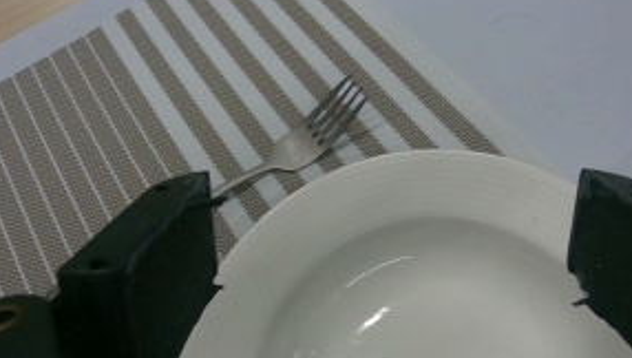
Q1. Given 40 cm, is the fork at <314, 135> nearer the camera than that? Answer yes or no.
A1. yes

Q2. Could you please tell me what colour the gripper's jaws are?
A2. Black, or very dark

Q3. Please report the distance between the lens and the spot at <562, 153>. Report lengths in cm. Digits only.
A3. 24.3

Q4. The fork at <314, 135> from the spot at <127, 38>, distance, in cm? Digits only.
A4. 15.2

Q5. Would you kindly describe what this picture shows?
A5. A round white dish sits between the dark jaws of a gripper, with a metal fork lying beside it on a brown and white striped placemat.

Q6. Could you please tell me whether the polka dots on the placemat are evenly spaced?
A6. The placemat actually has stripes rather than polka dots.

